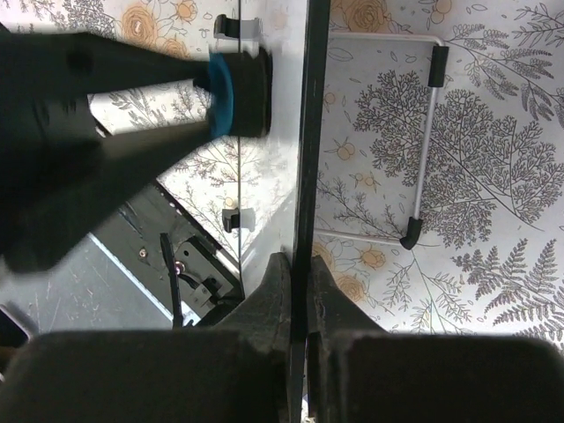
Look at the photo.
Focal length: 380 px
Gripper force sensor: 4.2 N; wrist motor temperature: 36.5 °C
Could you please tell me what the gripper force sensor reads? The gripper force sensor reads 4.2 N.
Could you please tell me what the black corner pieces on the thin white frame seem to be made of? They appear to be made of plastic.
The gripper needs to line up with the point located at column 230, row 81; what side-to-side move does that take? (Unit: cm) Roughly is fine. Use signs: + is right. -3
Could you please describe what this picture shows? A dark gripper holds a round black and blue object against an upright pale panel with a black edge, above a surface covered in a floral and leafy pattern.
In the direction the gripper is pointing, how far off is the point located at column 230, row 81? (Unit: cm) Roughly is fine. 5
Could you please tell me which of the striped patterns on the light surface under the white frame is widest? It has plants and flowers, not stripes.
